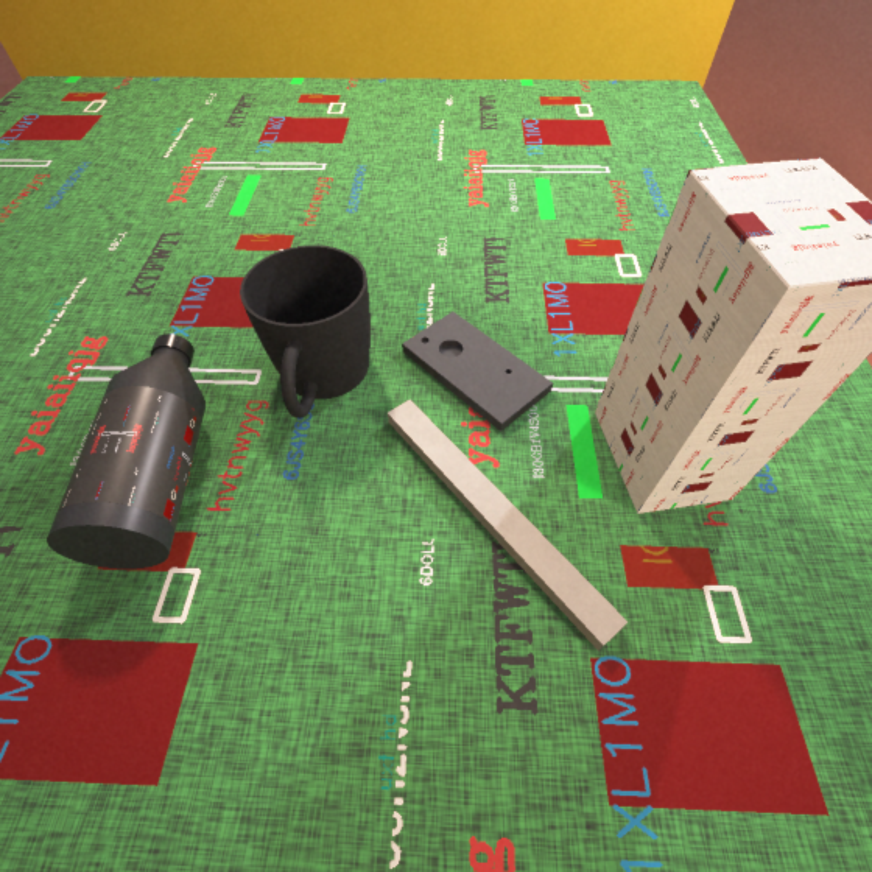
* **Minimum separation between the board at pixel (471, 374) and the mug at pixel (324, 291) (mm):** 29
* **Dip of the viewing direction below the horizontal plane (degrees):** 55
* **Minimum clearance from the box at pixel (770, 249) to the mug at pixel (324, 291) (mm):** 187
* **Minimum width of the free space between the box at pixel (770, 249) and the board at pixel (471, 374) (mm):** 40
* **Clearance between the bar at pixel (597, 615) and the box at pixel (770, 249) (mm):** 70
